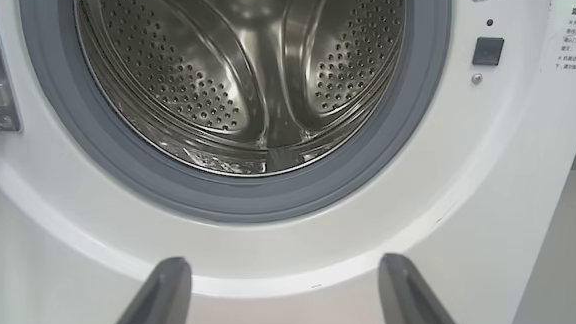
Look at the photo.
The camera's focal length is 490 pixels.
I'd like the distance from the camera to the surface at 414,115. [millimetres] Answer in JSON.
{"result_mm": 437}

How far is the surface at 80,174 from me, looking through this camera (millimetres)? Answer in JSON.
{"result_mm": 454}

Compute the norm of the vector from the surface at 490,163 to the surface at 103,268. [millimetres] Answer in JSON.
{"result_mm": 384}

